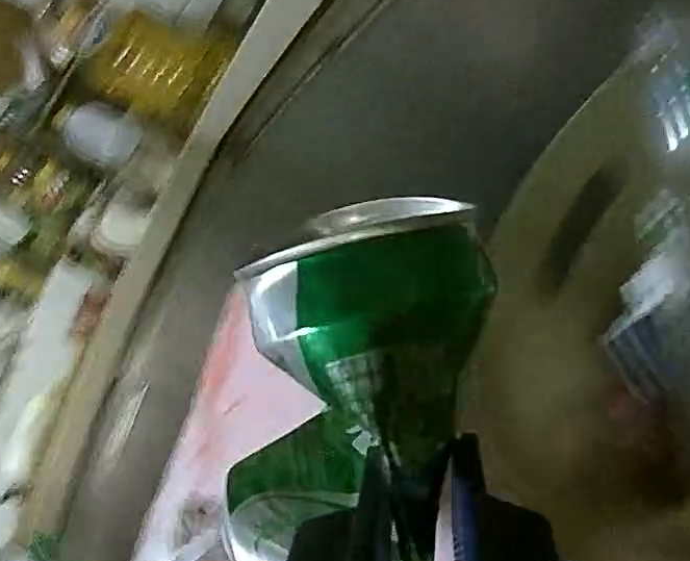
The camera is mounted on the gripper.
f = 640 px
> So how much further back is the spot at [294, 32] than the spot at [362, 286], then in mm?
Roughly 455 mm.
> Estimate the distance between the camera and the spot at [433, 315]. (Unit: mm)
That's 110 mm.
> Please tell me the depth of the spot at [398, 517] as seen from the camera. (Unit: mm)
Looks like 104 mm.
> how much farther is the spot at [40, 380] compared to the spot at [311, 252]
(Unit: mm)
1160 mm behind.
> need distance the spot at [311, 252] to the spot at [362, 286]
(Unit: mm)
My estimate is 13 mm.
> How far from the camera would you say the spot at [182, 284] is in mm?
Roughly 901 mm from the viewpoint.
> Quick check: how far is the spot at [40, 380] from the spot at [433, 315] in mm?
Approximately 1372 mm.
